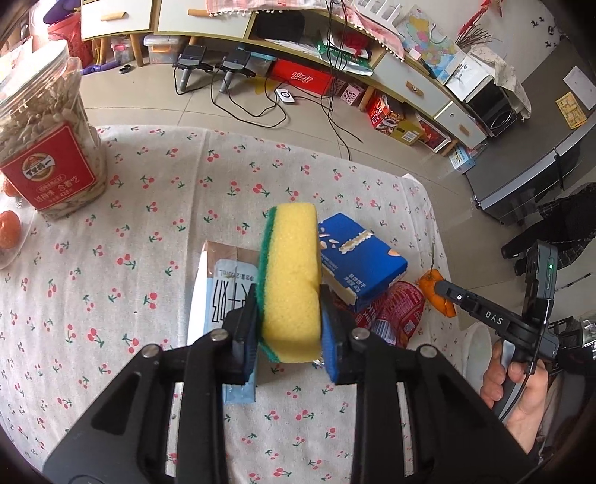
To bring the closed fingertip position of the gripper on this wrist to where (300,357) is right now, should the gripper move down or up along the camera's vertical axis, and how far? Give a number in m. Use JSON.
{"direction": "down", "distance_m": 0.025}

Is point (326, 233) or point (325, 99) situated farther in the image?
point (325, 99)

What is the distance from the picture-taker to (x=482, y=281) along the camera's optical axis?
93.0cm

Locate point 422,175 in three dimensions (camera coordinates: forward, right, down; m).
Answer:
(1.012, 0.696, -0.305)

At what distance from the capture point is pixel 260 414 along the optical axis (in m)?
0.154

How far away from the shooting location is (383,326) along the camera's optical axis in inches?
7.33

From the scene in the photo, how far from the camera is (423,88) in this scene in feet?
2.595

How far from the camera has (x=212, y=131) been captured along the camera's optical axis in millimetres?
240

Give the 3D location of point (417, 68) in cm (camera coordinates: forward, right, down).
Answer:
(70.0, 57.7, -74.2)

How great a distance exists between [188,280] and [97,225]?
0.106 m

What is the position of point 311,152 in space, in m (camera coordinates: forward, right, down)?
(0.287, 0.031, -0.108)

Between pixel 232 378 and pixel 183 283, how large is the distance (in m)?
0.129

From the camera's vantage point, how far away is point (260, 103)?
77.0 cm

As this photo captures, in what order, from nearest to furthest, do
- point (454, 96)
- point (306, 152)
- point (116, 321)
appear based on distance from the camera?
point (116, 321) → point (306, 152) → point (454, 96)

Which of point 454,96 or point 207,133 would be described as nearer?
point 207,133

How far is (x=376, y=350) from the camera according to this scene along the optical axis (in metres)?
0.065

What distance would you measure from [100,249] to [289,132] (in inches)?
28.70

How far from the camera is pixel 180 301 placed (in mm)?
166

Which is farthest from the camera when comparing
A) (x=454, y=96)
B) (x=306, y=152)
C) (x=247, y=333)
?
(x=454, y=96)

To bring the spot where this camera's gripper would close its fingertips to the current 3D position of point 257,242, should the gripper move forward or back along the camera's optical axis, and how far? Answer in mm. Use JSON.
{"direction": "forward", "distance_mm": 84}

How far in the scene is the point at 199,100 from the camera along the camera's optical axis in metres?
0.680

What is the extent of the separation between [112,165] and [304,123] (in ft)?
2.500

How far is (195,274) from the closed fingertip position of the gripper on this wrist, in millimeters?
92

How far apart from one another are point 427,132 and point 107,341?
1555 millimetres

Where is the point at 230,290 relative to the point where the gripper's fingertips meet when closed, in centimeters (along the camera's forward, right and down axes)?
(2.2, -4.0, 0.4)

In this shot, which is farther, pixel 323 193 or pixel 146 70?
pixel 146 70

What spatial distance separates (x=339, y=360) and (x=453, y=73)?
1467 millimetres
